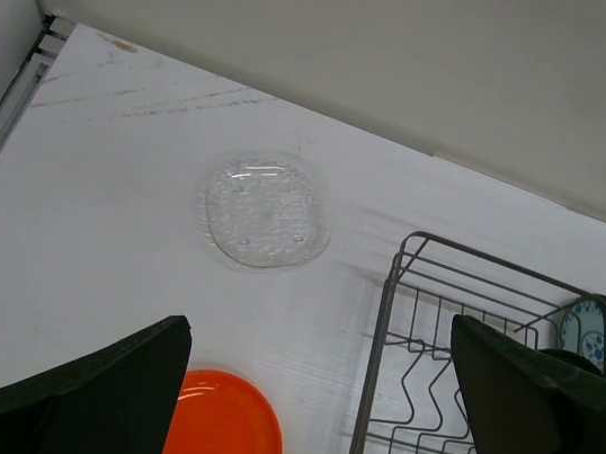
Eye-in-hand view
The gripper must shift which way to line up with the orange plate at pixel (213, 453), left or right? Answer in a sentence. With the gripper as reference, the orange plate at pixel (213, 453) sits to the left.
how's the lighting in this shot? dim, soft and fairly even
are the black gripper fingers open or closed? open
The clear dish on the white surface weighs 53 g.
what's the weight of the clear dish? The clear dish weighs 53 g.
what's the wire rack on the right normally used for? holding dishes while they dry
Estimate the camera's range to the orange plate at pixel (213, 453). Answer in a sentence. The depth of the orange plate at pixel (213, 453) is 41.8 cm.
